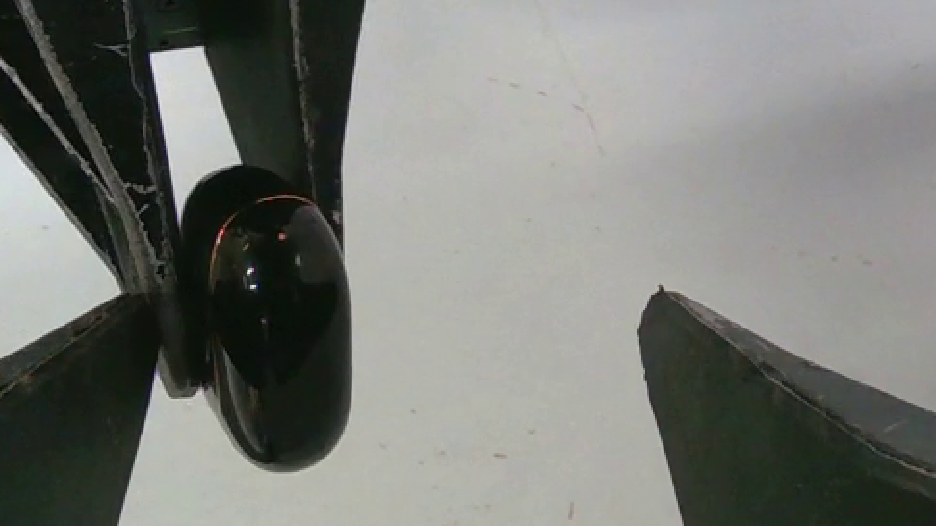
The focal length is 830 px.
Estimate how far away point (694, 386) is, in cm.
12.5
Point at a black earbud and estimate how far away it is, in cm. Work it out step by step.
Pixel: (260, 274)
Edge pixels: (253, 168), (284, 471)
Apparent span = √((284 − 253)² + (471 − 168)²) = 305 px
Physical span ≈ 5.3 cm
Distance from the camera = focal length × physical span ÷ apparent span = 830 × 5.3 ÷ 305 = 14.4 cm
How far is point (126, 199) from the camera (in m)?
0.141
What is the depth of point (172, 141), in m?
0.406
